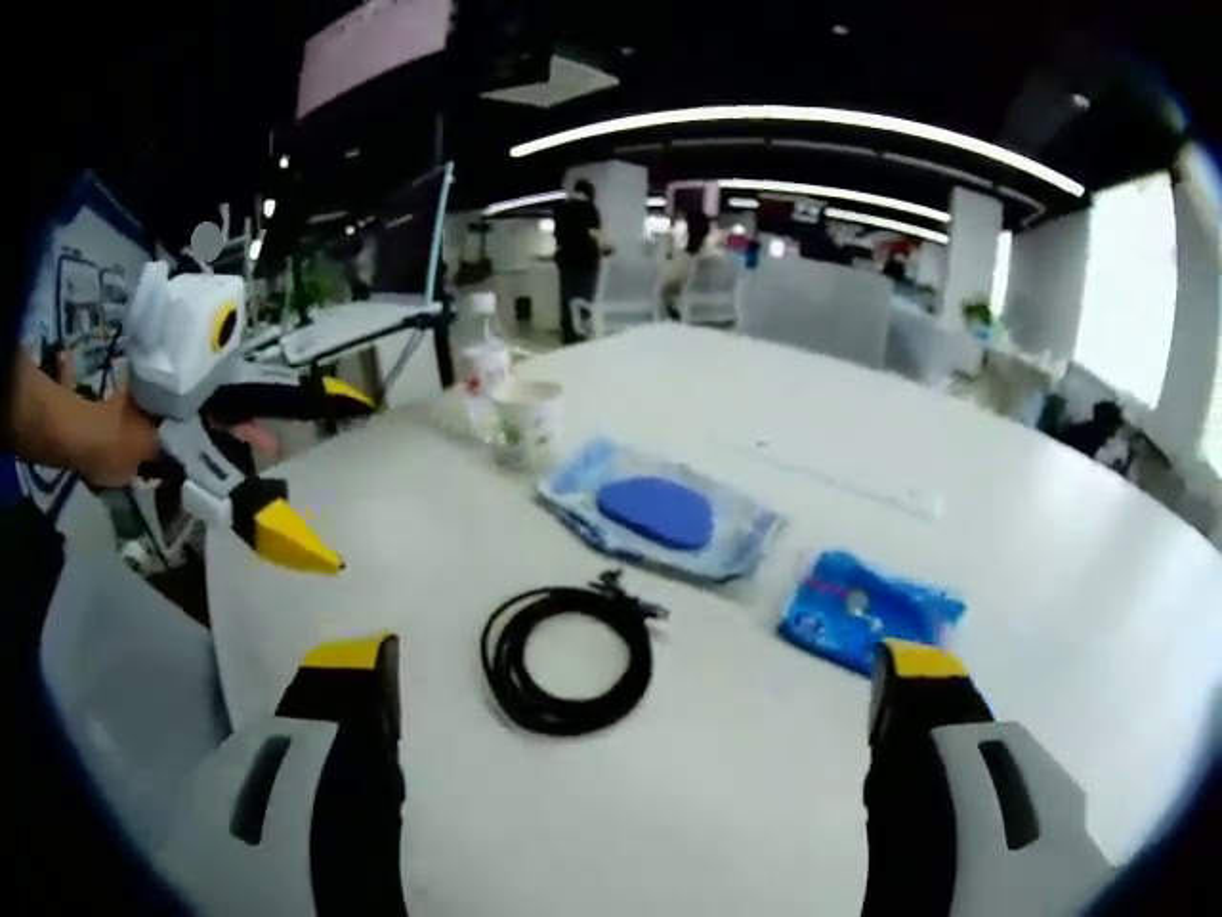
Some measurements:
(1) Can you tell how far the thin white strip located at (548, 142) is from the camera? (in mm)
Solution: 3784 millimetres.
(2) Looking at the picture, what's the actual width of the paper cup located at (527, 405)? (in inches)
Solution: 2.5 inches.
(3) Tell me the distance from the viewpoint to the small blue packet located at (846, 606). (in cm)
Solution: 24.9 centimetres.
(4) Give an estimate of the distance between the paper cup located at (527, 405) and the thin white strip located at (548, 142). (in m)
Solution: 5.294 metres.
